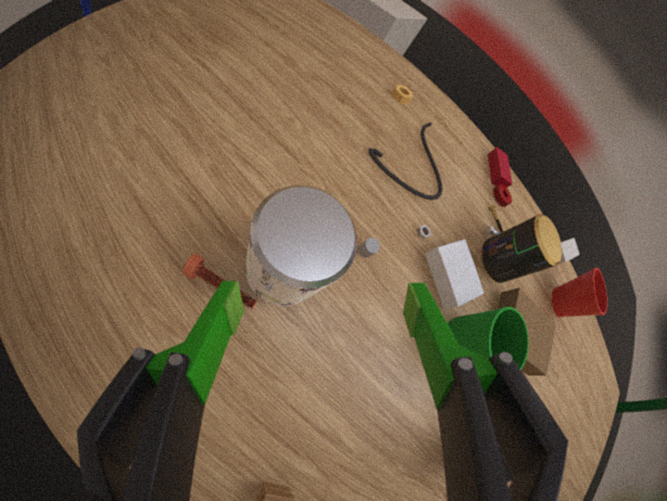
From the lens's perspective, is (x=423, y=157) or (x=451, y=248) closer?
(x=451, y=248)

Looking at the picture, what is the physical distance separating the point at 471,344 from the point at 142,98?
20.32 inches

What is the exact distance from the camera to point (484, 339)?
0.25 m

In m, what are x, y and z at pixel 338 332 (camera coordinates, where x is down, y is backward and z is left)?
(0.085, -0.278, -0.005)

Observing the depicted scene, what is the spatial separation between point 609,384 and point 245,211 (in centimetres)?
105.4

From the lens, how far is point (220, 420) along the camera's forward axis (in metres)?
0.21

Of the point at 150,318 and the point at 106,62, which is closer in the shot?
the point at 150,318

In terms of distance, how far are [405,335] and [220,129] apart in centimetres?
33.4

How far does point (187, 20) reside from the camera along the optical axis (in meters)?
0.35

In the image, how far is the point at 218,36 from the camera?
1.172ft

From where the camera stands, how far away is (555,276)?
1.503ft

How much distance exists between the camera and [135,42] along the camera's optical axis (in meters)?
0.30

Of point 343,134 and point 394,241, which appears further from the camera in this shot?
point 343,134

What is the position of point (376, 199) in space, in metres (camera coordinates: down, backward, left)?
(-0.064, -0.346, -0.055)

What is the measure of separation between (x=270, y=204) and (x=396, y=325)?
20.4cm

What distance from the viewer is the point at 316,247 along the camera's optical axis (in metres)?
0.18

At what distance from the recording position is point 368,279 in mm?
308
